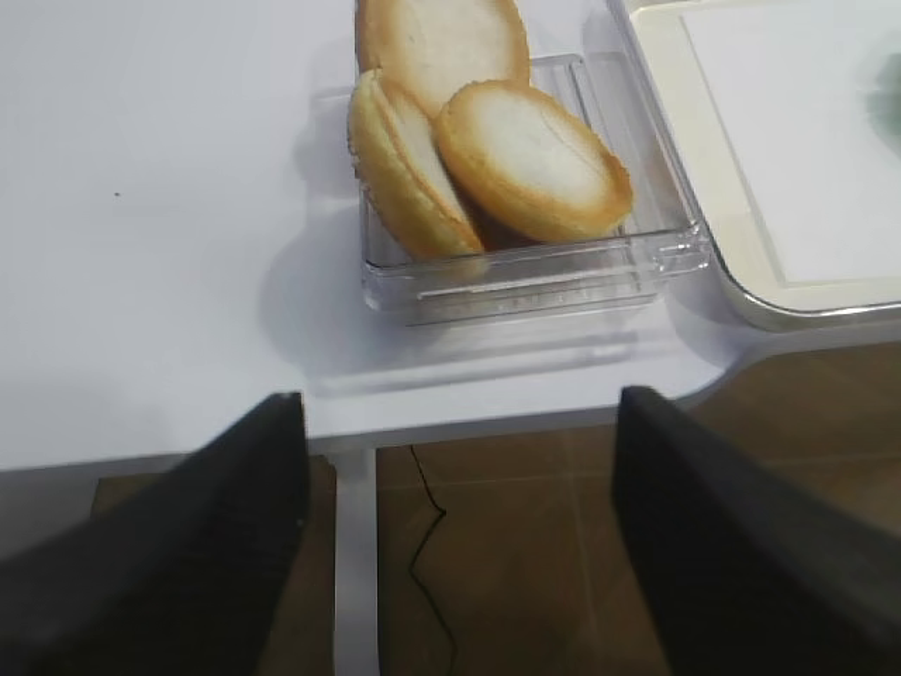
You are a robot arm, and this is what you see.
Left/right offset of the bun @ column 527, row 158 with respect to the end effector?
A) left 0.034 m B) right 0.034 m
B) right 0.034 m
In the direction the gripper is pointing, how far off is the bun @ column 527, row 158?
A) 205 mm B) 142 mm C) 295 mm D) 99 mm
A) 205 mm
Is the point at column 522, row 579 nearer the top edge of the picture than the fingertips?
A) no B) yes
A) no
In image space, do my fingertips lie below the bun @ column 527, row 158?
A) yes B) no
A) yes
